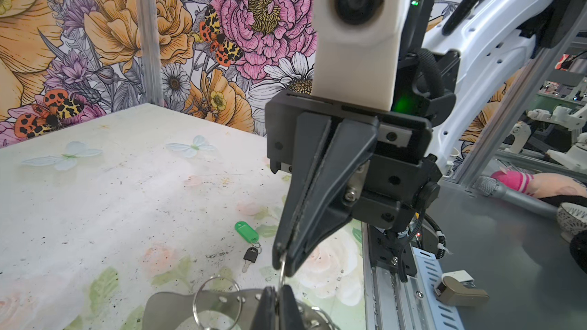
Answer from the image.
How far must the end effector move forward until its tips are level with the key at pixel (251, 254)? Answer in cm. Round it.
roughly 19 cm
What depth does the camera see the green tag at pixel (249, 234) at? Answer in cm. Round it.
roughly 38 cm
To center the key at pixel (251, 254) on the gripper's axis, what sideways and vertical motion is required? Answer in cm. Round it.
left 4 cm, then down 17 cm
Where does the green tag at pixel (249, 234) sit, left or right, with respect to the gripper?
left
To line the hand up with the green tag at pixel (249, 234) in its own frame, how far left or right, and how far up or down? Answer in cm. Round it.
left 5 cm, then down 17 cm
